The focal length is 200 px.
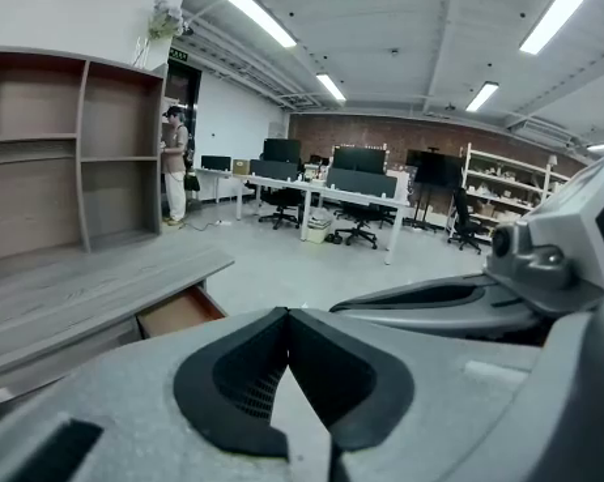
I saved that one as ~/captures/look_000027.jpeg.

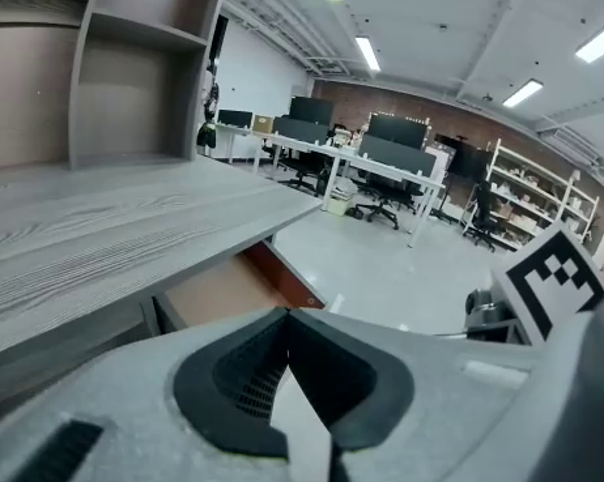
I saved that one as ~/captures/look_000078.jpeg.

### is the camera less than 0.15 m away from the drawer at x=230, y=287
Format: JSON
{"answer": false}

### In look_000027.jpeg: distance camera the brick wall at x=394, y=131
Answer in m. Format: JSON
{"answer_m": 4.15}

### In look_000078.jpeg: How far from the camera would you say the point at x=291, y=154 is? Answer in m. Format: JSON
{"answer_m": 2.92}

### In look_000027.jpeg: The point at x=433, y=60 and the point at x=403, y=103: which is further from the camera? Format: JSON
{"answer": "point at x=403, y=103"}

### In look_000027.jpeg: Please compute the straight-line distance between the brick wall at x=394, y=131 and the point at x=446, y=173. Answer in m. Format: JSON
{"answer_m": 1.60}

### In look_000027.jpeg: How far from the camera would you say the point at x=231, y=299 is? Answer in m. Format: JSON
{"answer_m": 1.45}

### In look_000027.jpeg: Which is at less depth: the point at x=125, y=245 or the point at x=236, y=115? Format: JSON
{"answer": "point at x=125, y=245"}

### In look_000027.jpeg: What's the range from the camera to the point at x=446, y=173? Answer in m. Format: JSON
{"answer_m": 3.73}

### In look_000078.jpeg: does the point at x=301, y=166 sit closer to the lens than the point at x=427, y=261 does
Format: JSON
{"answer": false}

